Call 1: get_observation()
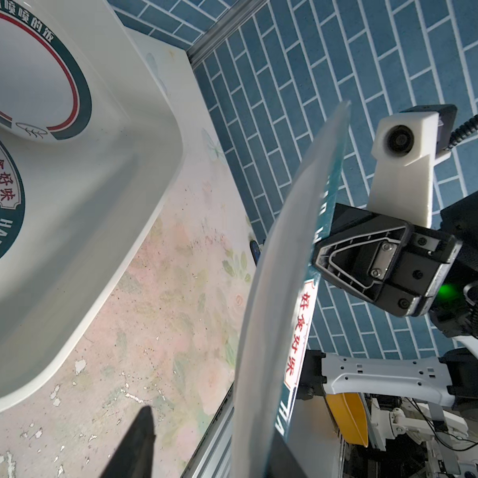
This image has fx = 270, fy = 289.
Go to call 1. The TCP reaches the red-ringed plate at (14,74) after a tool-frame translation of 22.6 centimeters to the left, 13.2 centimeters up and 33.7 centimeters forward.
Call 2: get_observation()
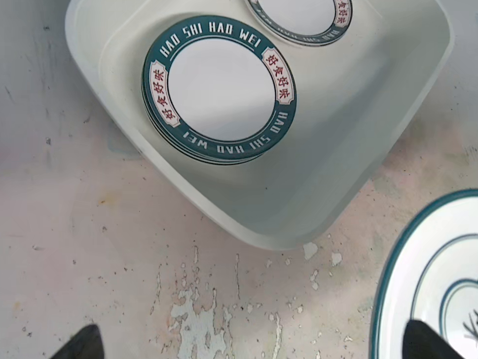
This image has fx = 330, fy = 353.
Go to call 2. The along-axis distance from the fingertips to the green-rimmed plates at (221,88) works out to 32.6 centimeters.
